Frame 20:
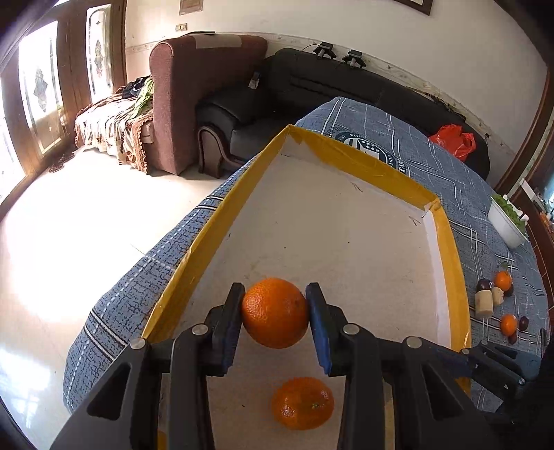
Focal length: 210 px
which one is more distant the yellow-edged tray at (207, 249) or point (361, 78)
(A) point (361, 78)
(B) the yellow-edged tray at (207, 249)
(A)
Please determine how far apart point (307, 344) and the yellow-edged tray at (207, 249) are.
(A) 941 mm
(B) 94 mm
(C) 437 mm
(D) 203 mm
(B)
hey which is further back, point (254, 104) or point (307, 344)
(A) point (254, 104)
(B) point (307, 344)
(A)
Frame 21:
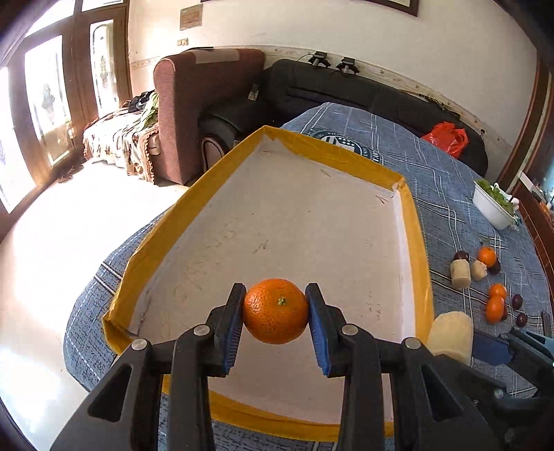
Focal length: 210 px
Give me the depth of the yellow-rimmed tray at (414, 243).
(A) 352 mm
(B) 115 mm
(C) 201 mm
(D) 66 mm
(C)
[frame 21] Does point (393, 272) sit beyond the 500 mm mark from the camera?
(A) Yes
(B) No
(B)
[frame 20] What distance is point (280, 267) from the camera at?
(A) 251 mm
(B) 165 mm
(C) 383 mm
(B)
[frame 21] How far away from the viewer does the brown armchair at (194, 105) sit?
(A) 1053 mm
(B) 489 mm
(A)
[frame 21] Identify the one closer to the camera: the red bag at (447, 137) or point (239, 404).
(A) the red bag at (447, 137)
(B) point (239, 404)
(B)
